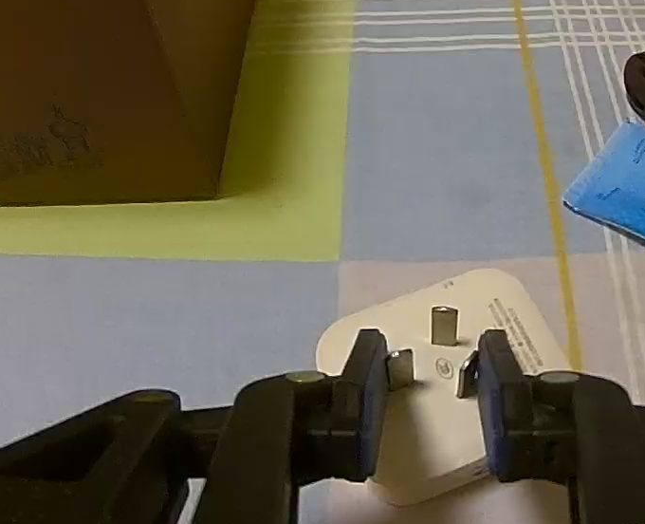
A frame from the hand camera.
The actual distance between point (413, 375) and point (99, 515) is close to 0.111 metres.
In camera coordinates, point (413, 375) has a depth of 0.170 metres.
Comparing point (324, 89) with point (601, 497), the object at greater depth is point (324, 89).
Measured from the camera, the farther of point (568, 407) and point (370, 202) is point (370, 202).
